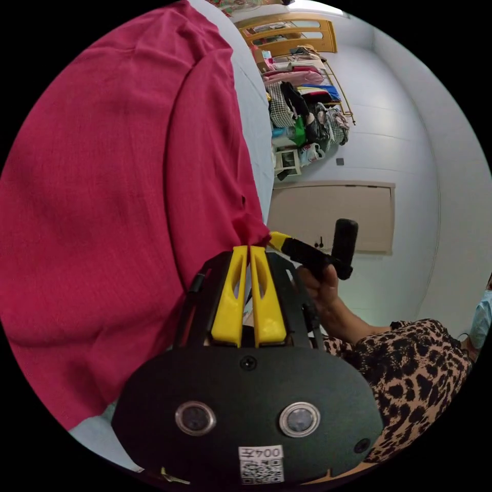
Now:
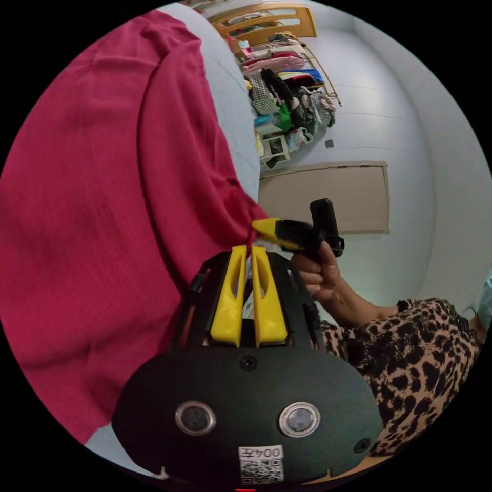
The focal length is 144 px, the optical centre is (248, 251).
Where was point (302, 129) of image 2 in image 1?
[315, 145]
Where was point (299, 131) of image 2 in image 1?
[312, 147]
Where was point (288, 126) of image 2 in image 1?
[302, 141]
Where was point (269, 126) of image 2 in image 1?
[284, 139]
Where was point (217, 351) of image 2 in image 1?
on the gripper
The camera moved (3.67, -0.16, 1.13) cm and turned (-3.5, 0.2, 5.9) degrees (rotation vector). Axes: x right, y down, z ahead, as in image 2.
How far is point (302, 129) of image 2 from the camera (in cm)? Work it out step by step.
In image 1: (315, 145)
Lens distortion: too large to triangulate
Depth ≈ 136.5 cm
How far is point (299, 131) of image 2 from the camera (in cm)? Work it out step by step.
In image 1: (312, 147)
Lens distortion: too large to triangulate
Depth ≈ 138.1 cm
